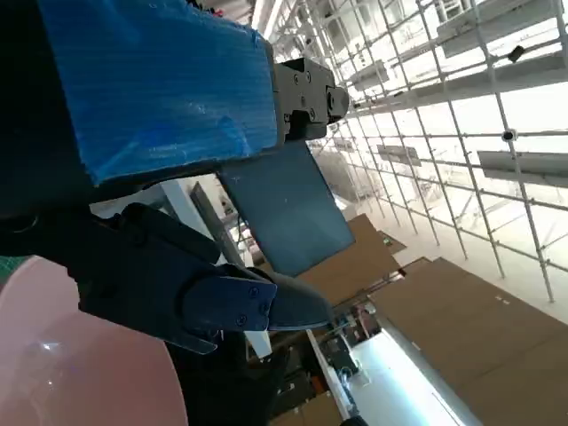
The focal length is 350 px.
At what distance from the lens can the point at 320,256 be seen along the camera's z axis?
4.628 feet

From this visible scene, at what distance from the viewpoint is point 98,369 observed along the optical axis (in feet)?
1.014

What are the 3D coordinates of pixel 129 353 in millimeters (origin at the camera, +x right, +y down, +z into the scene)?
(-143, 129, 322)

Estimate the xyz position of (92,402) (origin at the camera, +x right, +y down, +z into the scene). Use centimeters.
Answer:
(-16.3, 16.1, 29.5)

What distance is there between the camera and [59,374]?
0.286 meters

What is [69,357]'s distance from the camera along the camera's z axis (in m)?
0.296

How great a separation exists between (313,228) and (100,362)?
112.9 cm

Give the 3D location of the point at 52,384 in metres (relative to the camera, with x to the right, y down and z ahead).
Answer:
(-0.186, 0.137, 0.278)

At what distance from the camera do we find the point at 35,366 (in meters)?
0.267

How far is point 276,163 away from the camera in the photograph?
1.356 metres

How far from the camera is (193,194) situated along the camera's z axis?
1216 mm

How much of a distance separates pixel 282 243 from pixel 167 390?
1.067 m

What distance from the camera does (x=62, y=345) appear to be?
0.956 ft

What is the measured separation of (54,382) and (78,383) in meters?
0.020

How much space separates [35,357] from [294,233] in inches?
44.99

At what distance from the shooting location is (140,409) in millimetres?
306

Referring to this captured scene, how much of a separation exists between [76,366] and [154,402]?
0.074 m
